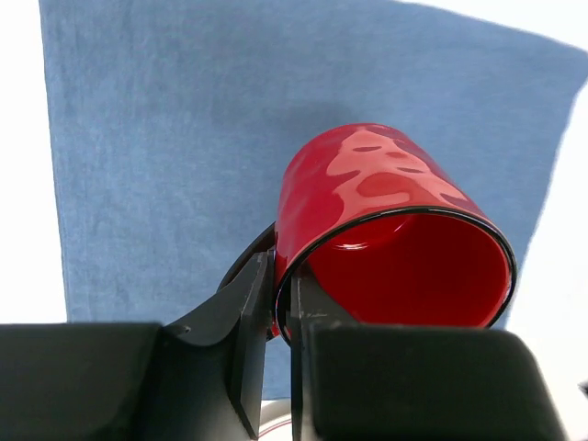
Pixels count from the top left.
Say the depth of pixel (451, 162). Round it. 35 cm
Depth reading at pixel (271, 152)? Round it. 29 cm
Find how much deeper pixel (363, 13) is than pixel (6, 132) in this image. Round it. 4 cm
